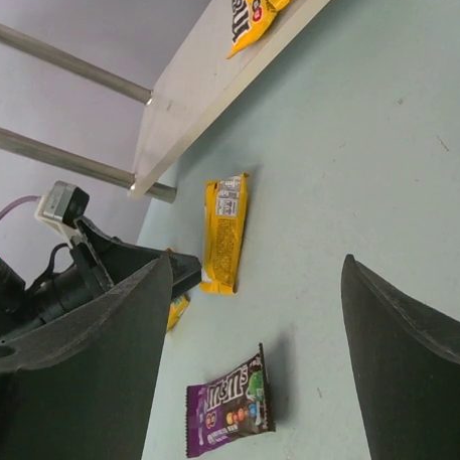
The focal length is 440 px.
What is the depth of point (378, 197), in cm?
30.1
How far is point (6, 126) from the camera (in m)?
0.704
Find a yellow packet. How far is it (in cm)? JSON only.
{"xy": [224, 190], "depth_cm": 44.7}
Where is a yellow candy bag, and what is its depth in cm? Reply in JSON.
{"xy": [278, 1], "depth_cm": 34.2}
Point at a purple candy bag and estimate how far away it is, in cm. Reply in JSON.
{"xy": [230, 417], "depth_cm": 34.8}
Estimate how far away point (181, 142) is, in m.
0.512
